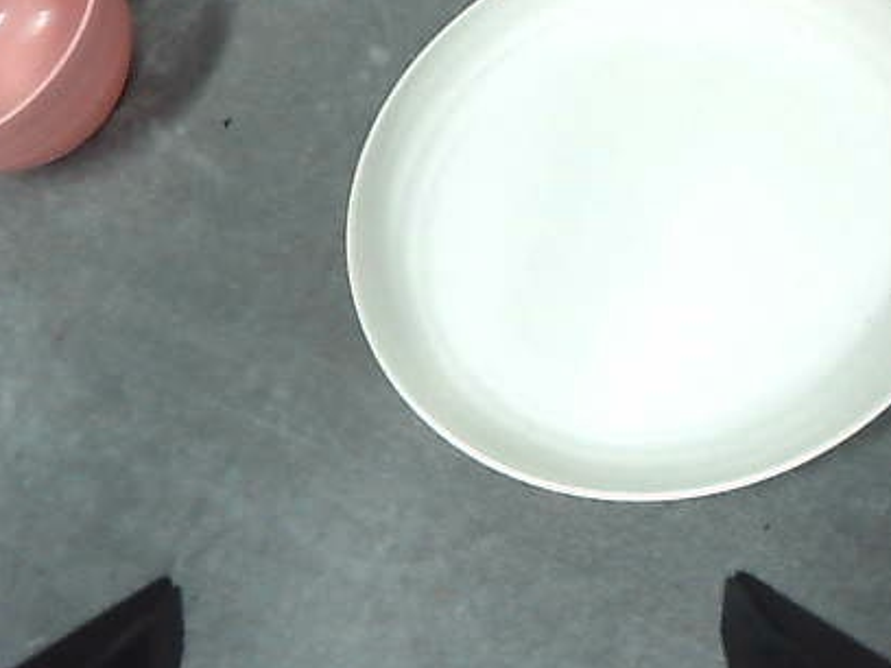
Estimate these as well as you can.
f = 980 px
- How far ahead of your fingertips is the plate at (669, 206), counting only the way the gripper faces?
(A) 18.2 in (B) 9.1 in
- B
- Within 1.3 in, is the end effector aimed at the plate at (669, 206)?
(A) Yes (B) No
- B
